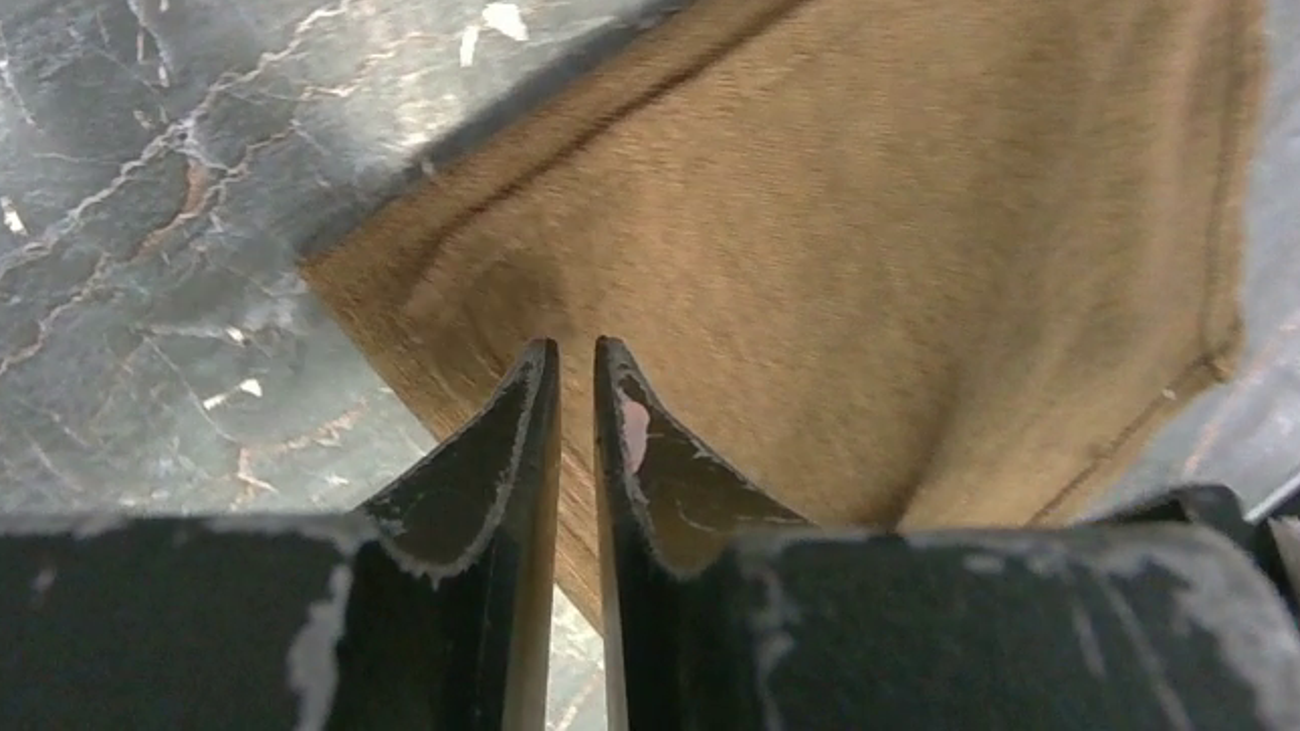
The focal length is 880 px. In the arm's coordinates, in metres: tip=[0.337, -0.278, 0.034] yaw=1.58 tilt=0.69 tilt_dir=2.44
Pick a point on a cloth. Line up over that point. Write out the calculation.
Cloth: pixel (877, 194)
Where the gripper would land: (534, 321)
Offset right in the image ≈ 0.083 m
Offset up in the image ≈ 0.012 m
Image right, in the arm's axes = (cos(yaw), sin(yaw)) = (cos(1.58), sin(1.58)) = (-0.009, 1.000)
Image up, in the arm's axes = (-sin(yaw), cos(yaw)) = (-1.000, -0.009)
Move = offset right × image right + offset up × image up = 0.083 × (-0.009, 1.000) + 0.012 × (-1.000, -0.009) = (-0.013, 0.083) m
Goal = tip + move = (0.337, -0.278) + (-0.013, 0.083) = (0.324, -0.195) m
Distance to move = √((-0.013)² + 0.083²) = 0.084 m
Lined up before moving (within 0.02 m)? 0.084 ≥ 0.02, so no
